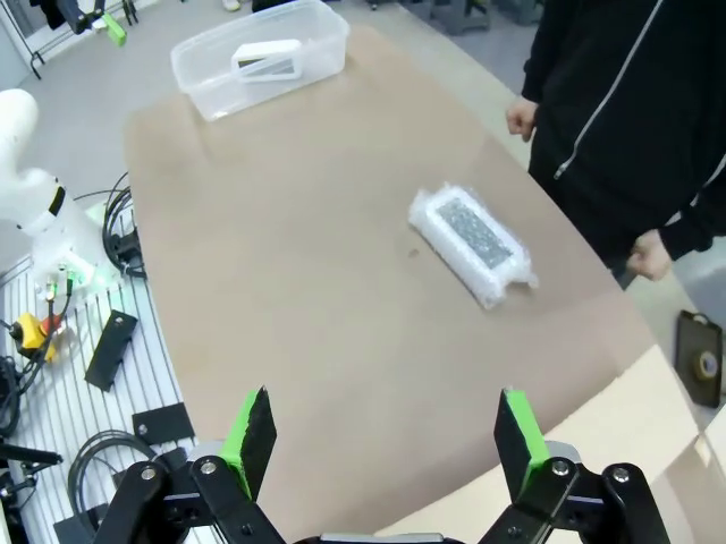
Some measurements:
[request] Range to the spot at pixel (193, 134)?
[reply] 68.8 centimeters
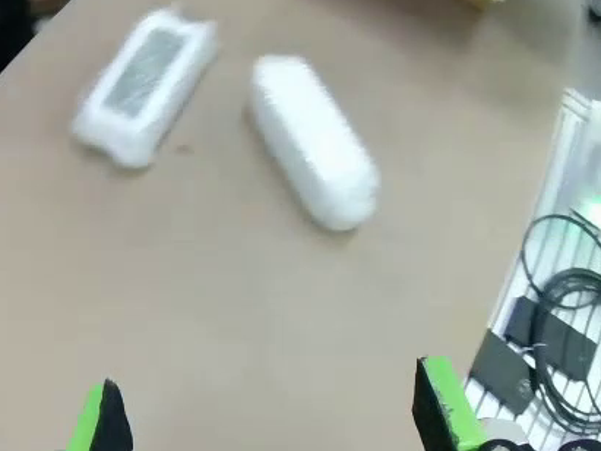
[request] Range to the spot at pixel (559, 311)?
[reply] 68.0 centimeters
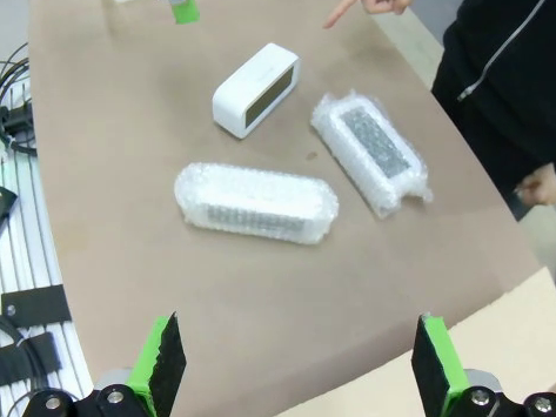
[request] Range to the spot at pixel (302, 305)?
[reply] 48.3 centimeters
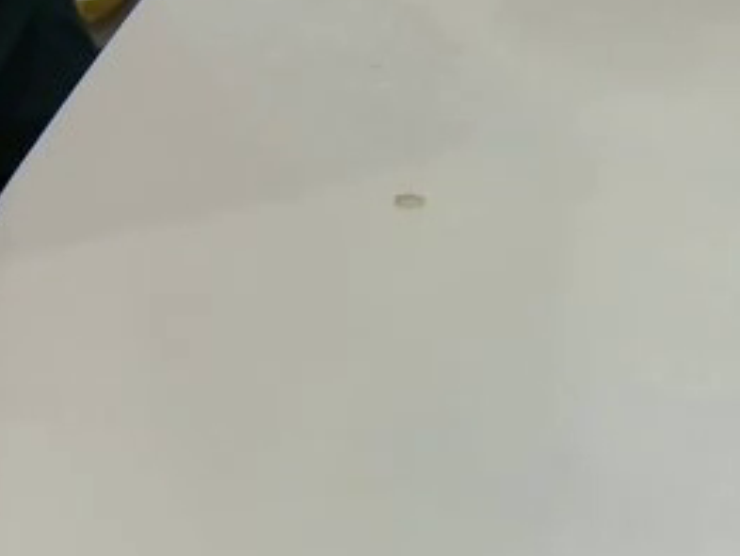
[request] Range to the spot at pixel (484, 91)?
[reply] 58.1 centimeters
